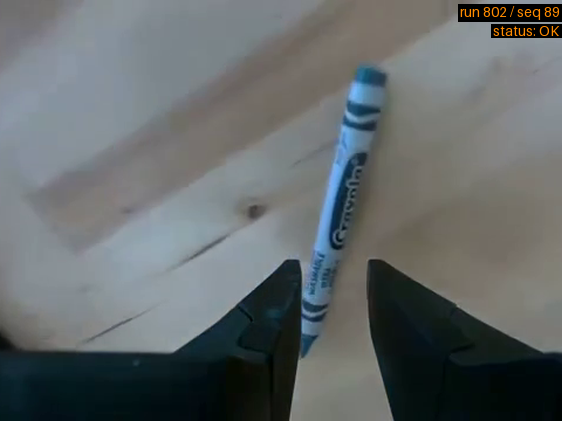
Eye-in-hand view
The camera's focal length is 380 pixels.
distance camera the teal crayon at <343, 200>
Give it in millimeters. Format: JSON {"answer_mm": 104}
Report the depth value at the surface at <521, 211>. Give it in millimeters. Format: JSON {"answer_mm": 103}
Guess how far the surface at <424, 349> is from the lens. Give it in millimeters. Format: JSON {"answer_mm": 65}
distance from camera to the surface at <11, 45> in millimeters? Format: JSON {"answer_mm": 112}
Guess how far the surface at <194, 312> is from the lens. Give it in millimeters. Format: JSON {"answer_mm": 133}
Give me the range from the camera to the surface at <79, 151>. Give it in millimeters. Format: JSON {"answer_mm": 120}
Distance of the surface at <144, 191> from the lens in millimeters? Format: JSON {"answer_mm": 121}
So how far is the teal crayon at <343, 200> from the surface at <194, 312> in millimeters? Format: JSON {"answer_mm": 68}
